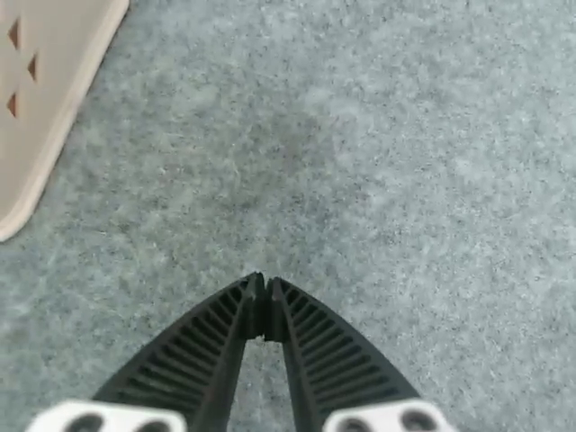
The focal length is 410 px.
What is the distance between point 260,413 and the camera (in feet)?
0.46

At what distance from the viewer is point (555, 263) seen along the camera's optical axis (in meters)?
0.18

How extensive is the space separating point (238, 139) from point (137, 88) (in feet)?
0.15

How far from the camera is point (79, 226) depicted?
14.8 centimetres

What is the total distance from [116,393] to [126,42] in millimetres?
151

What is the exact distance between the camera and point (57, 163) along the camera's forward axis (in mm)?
154

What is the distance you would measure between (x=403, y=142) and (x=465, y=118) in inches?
1.49

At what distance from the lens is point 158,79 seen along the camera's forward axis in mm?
174

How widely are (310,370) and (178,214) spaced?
3.42 inches

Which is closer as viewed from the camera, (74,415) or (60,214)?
(74,415)

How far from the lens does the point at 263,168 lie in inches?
6.59

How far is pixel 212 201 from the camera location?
160 millimetres

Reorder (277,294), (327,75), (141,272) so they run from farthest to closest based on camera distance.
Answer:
(327,75) > (141,272) > (277,294)

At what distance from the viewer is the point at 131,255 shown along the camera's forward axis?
148mm

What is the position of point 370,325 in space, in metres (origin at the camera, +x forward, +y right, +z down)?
(0.156, 0.033, 0.043)

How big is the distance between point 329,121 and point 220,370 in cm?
12.2

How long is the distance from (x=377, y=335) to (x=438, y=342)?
2.5 cm

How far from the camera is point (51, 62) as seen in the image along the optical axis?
140 mm

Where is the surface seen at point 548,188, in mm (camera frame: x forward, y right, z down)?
(193, 125, -12)

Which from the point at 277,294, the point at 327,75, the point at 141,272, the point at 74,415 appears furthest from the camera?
the point at 327,75

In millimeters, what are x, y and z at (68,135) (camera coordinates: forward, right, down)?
(158, -82, -30)

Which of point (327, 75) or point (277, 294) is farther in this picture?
point (327, 75)

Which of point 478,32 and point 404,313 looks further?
point 478,32
